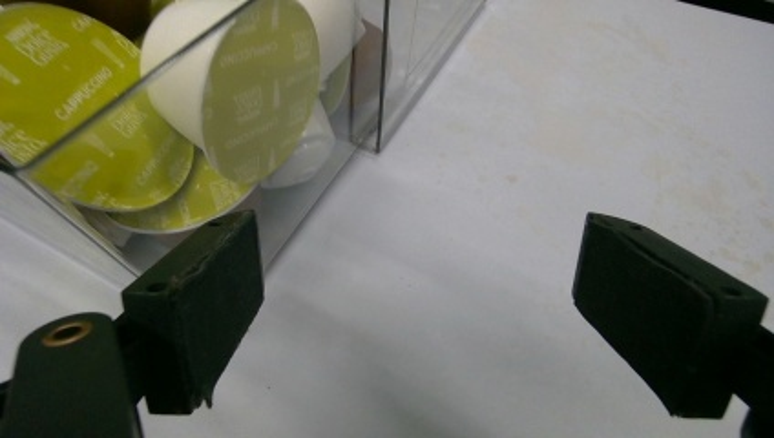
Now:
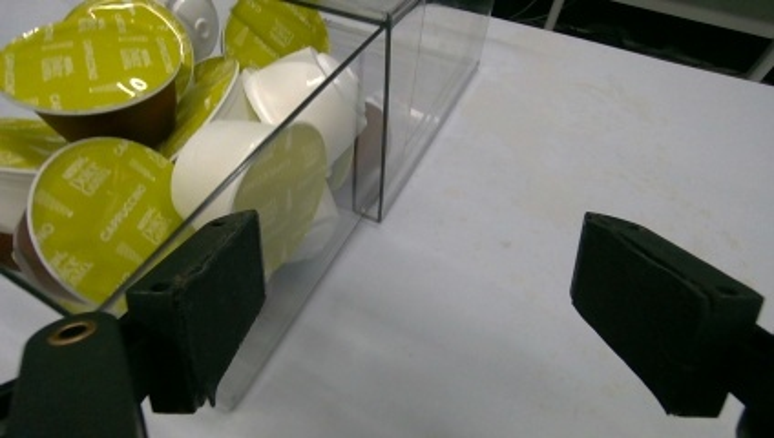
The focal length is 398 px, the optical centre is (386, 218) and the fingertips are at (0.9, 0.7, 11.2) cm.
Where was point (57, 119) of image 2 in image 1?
out of view
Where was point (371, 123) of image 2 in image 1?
[370, 39]
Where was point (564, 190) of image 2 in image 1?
[575, 128]
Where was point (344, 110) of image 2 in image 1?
[340, 8]
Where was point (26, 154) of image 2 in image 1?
out of view
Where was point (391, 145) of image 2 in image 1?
[390, 77]
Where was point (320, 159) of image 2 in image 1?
[312, 56]
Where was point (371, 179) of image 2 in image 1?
[369, 109]
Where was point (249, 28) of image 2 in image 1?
out of view
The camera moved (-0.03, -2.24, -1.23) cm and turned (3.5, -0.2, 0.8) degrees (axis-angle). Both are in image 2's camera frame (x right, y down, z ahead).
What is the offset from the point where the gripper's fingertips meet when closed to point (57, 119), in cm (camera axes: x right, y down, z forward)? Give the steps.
Same point in image 1: out of view, so can't triangulate
Depth ≈ 12.2 cm
Right of the camera = (x - centre x) * depth / focal length = (57 - 386) * 12.2 / 398 = -10.1 cm
Down from the camera = (y - centre y) * depth / focal length = (119 - 218) * 12.2 / 398 = -3.0 cm
Offset = (right, down, depth) - fingertips = (-10.1, -3.0, 12.2) - (0.9, 0.7, 11.2) = (-11.0, -3.7, 1.0) cm
Is that point where the fingertips would close? no
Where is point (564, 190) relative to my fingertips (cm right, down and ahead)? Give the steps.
Same point in image 1: (575, 128)
Lens distortion: small
Corrected for the turn = (575, 128) rotated by (-3.5, 0.2, -0.8) degrees = (573, 151)
Shift in y = 151 - 190 = -39 px
Pixels from centre = 151 - 218 = -67 px
Depth = (focal length * move down - pixels from centre * move ahead) / shift = (398 * (-2.24) - (-67) * (-1.23)) / (-39) = (-891.52 - 82.41) / (-39) = -973.93 / (-39) = 25.0 cm
Right of the camera = (x - centre x) * depth / focal length = (564 - 386) * 25.0 / 398 = 11.2 cm
Down from the camera = (y - centre y) * depth / focal length = (190 - 218) * 25.0 / 398 = -1.8 cm
Offset = (right, down, depth) - fingertips = (11.2, -1.8, 25.0) - (0.9, 0.7, 11.2) = (10.3, -2.5, 13.8) cm
Is that point where the fingertips would close? no
